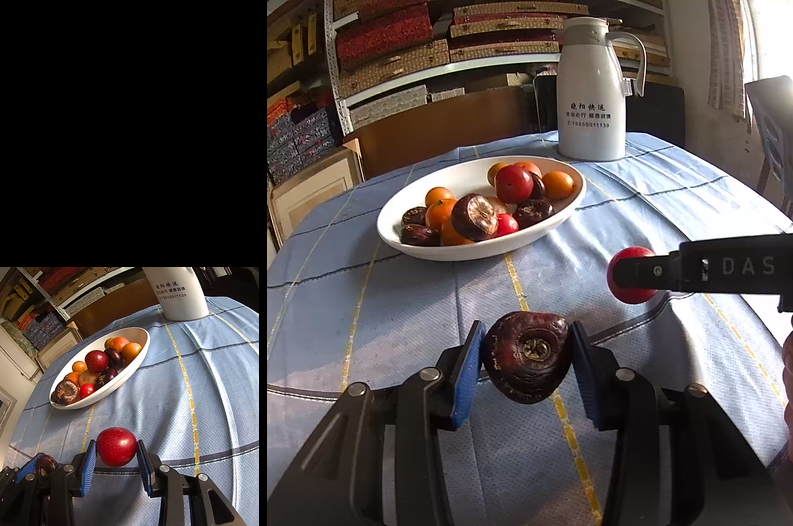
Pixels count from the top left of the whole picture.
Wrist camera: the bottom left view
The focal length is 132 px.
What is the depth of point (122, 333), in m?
0.305
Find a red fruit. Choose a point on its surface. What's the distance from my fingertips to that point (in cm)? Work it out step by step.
Where the fingertips would meet: pixel (118, 446), depth ~ 12.9 cm
Red fruit: pixel (116, 446), depth ~ 10.8 cm
Ahead = object depth - fingertip depth = 10.8 - 12.9 = -2.1 cm
Right of the fingertips ~ -0.1 cm
Down from the fingertips ~ -0.6 cm
Total distance = sqrt(ahead**2 + right**2 + down**2) = sqrt((-2.1)**2 + (-0.1)**2 + (-0.6)**2) = 2.2 cm
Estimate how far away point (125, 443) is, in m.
0.111
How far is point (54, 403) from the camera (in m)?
0.246
